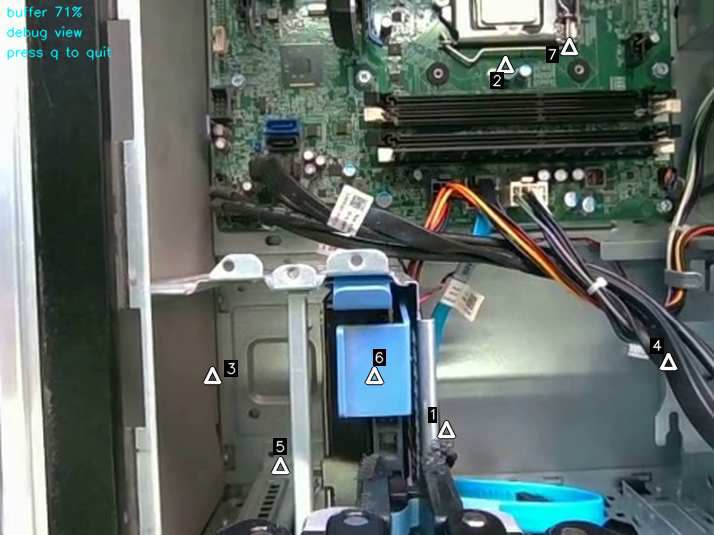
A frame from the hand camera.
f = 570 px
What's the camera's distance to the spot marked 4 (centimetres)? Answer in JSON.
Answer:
{"answer_cm": 22.0}
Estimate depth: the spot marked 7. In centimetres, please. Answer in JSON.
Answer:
{"answer_cm": 29.6}
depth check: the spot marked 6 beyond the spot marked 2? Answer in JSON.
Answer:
{"answer": false}
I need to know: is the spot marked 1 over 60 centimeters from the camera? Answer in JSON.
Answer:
{"answer": false}
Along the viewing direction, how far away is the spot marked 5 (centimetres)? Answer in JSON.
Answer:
{"answer_cm": 31.9}
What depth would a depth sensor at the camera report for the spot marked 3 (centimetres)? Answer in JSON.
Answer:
{"answer_cm": 30.6}
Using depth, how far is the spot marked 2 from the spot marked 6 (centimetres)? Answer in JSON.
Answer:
{"answer_cm": 20.6}
